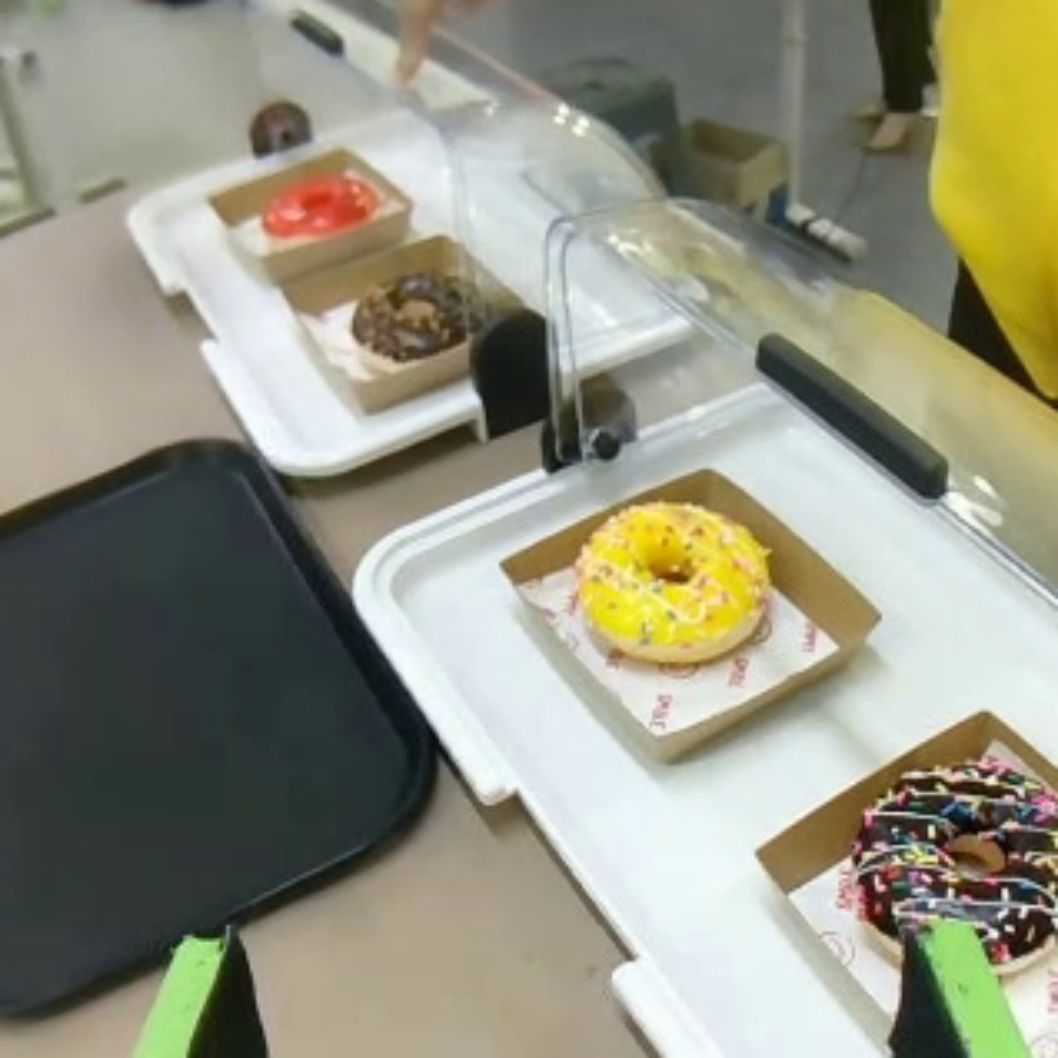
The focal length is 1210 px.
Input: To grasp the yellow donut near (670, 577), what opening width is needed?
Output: Probably around 88 mm.
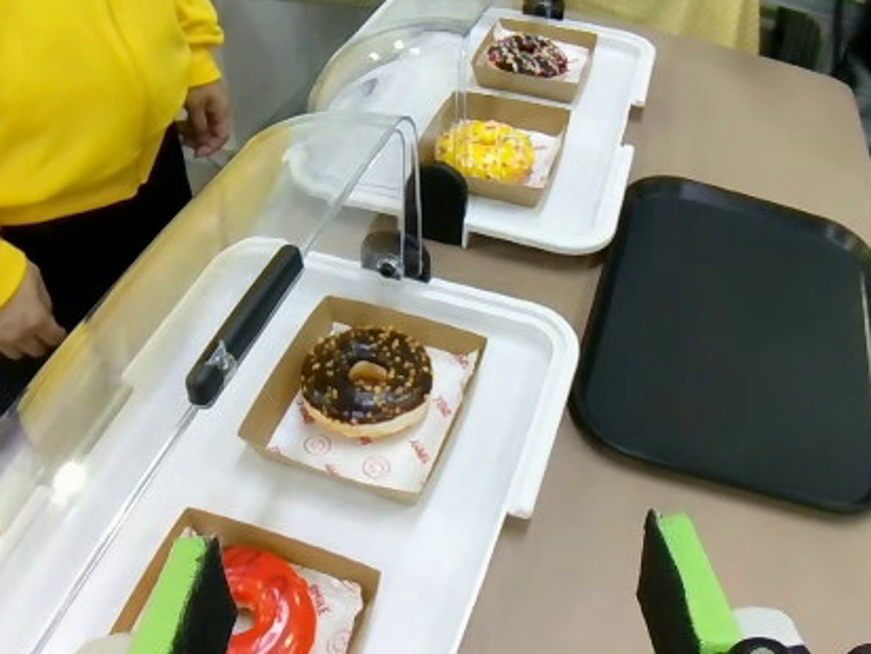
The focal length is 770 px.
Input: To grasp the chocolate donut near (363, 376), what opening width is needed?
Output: Probably around 89 mm.
